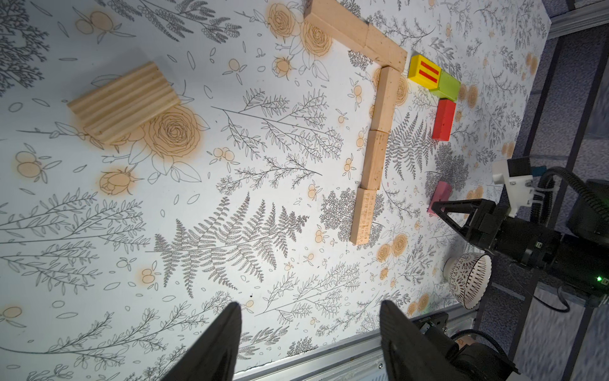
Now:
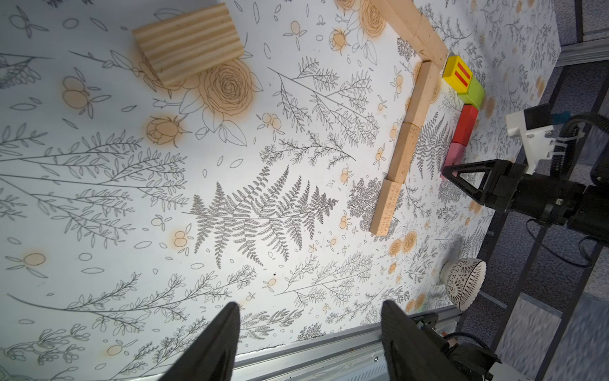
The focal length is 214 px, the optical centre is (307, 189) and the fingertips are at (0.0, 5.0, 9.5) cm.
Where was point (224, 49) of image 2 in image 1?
[159, 102]
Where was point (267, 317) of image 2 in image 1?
[250, 337]
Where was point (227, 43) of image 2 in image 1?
[160, 96]
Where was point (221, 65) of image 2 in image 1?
[163, 114]
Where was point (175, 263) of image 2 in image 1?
[146, 298]
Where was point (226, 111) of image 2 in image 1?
[175, 153]
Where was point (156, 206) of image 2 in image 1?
[119, 250]
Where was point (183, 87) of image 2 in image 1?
[129, 140]
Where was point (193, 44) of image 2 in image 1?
[127, 104]
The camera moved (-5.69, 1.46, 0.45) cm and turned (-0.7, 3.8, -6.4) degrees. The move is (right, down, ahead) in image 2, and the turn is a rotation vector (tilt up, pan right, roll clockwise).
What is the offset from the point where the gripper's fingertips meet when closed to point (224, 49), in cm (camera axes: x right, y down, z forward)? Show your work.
In image 1: (159, 102)
Lens distortion: small
Without the rotation = (159, 102) rotated by (0.7, -3.8, 6.4) degrees = (148, 77)
Disparity in x = 148 - 224 = -76 px
Pixels from centre = 148 - 307 = -159 px
Depth = (focal length × move right - pixels from centre × move ahead) / disparity = (214 × (-5.69) - (-159) × 0.45) / (-76) = (-1217.66 - (-71.55)) / (-76) = -1146.11 / (-76) = 15.1 cm
Right of the camera ≈ -5.9 cm
Down from the camera ≈ -9.2 cm
Offset = (right, down, depth) - fingertips = (-5.9, -9.2, 15.1) - (0.0, 5.0, 9.5) = (-5.9, -14.2, 5.6) cm
Is that point where the fingertips would close? no
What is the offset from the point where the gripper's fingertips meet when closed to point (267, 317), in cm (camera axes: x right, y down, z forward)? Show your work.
In image 1: (250, 337)
Lens distortion: small
Without the rotation = (250, 337) rotated by (0.7, -3.8, 6.4) degrees = (219, 328)
Disparity in x = 219 - 267 = -48 px
Pixels from centre = 219 - 307 = -88 px
Depth = (focal length × move right - pixels from centre × move ahead) / disparity = (214 × (-5.69) - (-88) × 0.45) / (-48) = (-1217.66 - (-39.6)) / (-48) = -1178.06 / (-48) = 24.5 cm
Right of the camera ≈ -4.6 cm
Down from the camera ≈ 13.7 cm
Offset = (right, down, depth) - fingertips = (-4.6, 13.7, 24.5) - (0.0, 5.0, 9.5) = (-4.6, 8.7, 15.0) cm
Is that point where the fingertips would close? no
